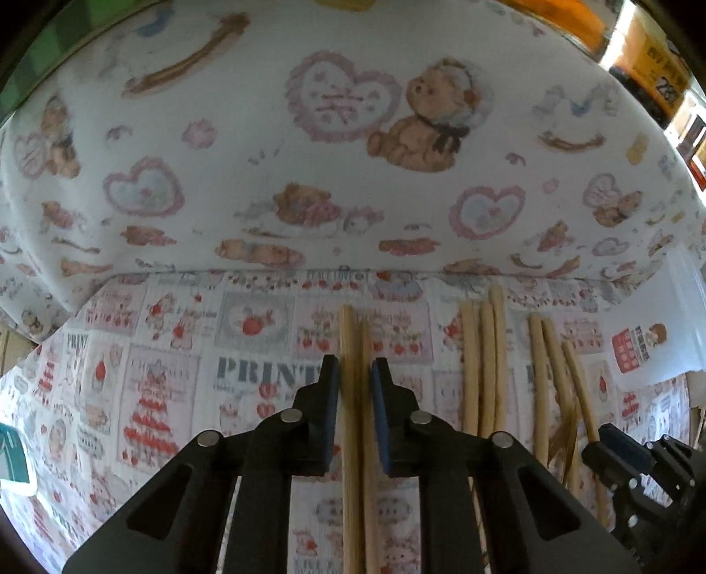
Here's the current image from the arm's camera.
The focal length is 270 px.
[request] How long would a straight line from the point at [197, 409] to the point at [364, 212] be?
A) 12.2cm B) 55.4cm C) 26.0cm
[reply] A) 12.2cm
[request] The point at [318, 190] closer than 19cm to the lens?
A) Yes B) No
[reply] A) Yes
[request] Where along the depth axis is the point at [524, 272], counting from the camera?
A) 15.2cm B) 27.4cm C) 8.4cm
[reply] A) 15.2cm
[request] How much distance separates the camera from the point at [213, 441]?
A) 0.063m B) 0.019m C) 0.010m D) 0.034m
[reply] A) 0.063m
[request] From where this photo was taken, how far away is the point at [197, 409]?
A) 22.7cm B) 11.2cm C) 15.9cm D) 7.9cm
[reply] B) 11.2cm
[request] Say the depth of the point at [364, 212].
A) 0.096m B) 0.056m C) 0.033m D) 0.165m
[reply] A) 0.096m
